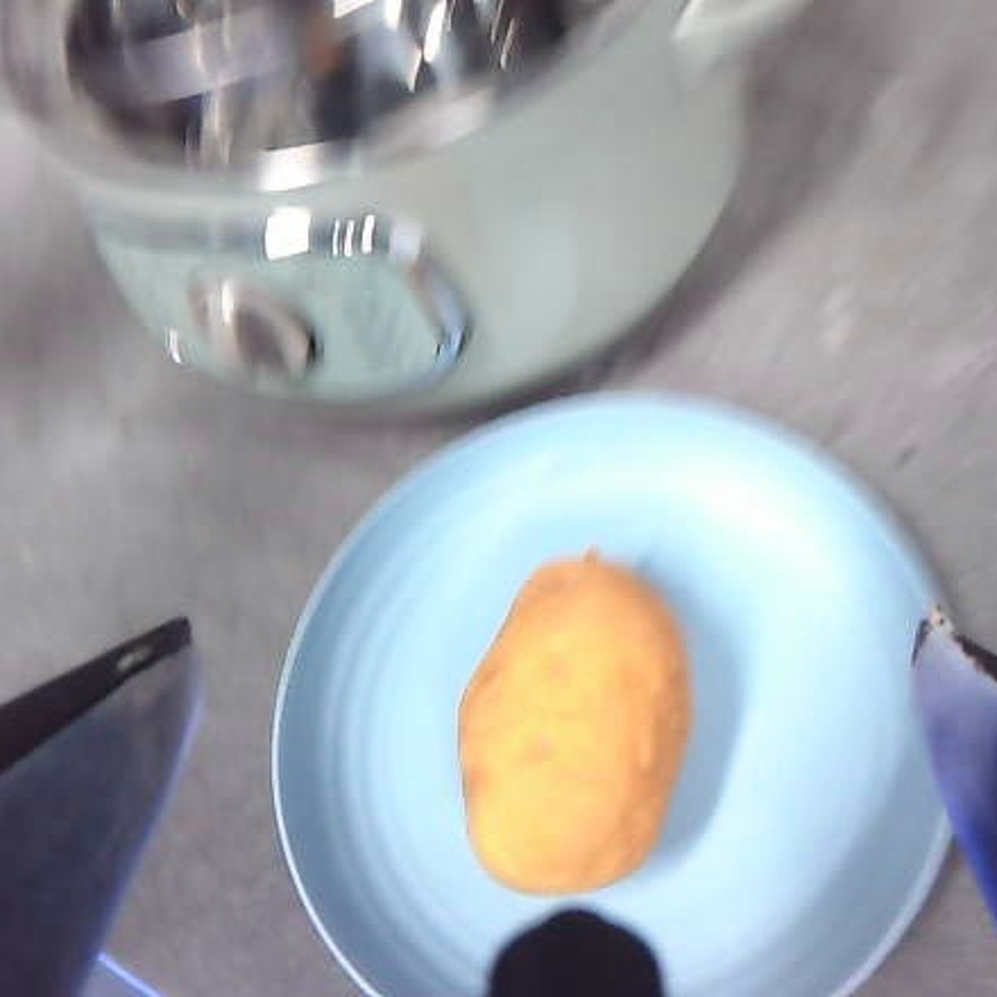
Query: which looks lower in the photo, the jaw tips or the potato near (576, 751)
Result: the potato near (576, 751)
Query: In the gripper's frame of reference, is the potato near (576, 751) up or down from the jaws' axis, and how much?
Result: 9.7 centimeters down
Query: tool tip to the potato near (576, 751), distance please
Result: 14.3 centimeters
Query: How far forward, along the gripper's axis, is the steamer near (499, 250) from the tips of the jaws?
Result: 19.7 centimeters
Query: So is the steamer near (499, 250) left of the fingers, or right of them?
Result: left
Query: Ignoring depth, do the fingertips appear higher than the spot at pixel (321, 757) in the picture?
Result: yes
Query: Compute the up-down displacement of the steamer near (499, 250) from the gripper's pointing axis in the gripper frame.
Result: 1.7 centimeters up
